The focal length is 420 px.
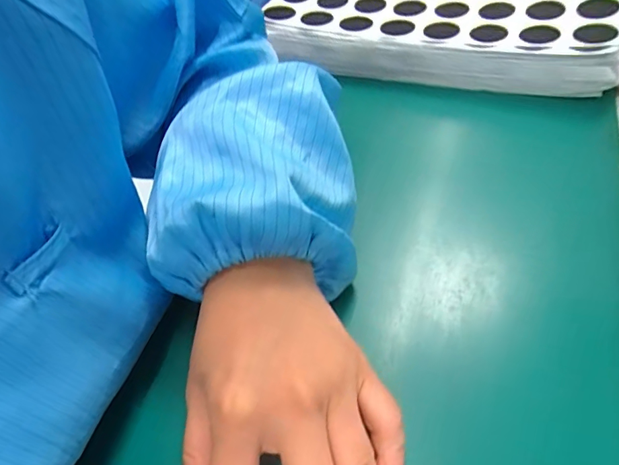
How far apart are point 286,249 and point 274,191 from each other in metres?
0.027

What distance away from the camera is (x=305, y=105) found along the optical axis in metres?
0.227

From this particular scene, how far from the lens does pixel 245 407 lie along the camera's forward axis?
15.3cm

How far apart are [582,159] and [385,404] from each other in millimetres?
270

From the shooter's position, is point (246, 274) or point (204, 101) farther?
point (204, 101)

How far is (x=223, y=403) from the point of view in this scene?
6.09 inches

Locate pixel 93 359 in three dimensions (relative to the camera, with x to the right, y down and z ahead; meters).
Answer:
(-0.092, 0.055, 0.184)

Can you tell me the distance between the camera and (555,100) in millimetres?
326

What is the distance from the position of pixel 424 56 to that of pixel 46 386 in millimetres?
338

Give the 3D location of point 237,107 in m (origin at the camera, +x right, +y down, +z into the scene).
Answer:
(-0.035, -0.062, 0.217)

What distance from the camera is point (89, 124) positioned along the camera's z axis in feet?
0.599

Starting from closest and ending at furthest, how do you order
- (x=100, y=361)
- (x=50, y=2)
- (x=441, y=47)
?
(x=50, y=2), (x=100, y=361), (x=441, y=47)

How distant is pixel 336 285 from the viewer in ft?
0.756

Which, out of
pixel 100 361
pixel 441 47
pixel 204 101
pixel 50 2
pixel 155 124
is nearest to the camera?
pixel 50 2

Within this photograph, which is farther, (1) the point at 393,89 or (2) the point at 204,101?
(1) the point at 393,89

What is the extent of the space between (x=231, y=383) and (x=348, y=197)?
0.115 m

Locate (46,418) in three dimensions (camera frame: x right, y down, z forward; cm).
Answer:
(-9.8, 7.0, 16.0)

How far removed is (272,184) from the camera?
0.186 metres

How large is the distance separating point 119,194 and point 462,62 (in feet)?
0.915

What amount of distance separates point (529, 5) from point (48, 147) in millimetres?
381

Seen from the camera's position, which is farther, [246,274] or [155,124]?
[155,124]

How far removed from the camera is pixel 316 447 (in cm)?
15.8

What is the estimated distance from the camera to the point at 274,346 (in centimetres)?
16.8
